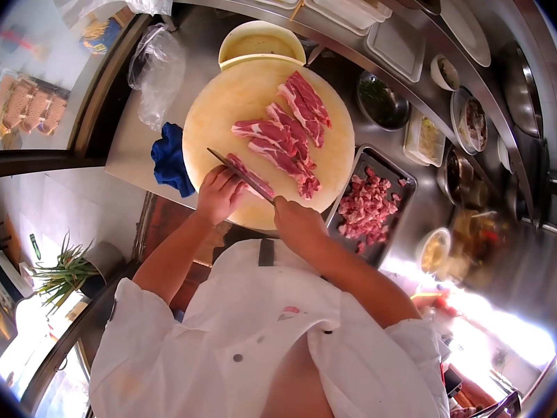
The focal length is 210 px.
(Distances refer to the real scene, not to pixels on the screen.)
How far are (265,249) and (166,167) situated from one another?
346 mm

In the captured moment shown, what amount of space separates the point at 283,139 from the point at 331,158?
0.147 m

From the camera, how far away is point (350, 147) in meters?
0.571

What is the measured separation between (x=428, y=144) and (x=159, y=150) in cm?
94.8

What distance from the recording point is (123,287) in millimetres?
265

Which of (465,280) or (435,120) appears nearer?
(435,120)

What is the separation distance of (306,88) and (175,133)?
0.376 metres

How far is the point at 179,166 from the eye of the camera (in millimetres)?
527

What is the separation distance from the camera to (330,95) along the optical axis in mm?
531

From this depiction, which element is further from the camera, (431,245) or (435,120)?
(431,245)

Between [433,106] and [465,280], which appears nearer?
[433,106]

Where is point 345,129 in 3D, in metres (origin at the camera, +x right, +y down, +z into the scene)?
(0.190, -0.224, 0.556)

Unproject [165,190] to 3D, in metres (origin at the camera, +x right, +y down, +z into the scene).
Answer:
(-0.325, -0.049, 0.555)

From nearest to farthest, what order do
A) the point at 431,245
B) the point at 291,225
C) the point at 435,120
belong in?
the point at 291,225 < the point at 435,120 < the point at 431,245

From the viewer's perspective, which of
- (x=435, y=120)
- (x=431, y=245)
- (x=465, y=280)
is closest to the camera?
(x=435, y=120)

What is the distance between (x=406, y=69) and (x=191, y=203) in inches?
27.55

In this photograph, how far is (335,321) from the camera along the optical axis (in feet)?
0.861

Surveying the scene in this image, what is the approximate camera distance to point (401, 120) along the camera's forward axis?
601 mm

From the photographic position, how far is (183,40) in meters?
0.515

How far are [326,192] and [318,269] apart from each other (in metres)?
0.267

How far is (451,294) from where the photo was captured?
89.93 inches

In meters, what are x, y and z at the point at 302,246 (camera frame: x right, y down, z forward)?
(0.044, 0.069, 0.389)

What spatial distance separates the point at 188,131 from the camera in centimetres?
48.6
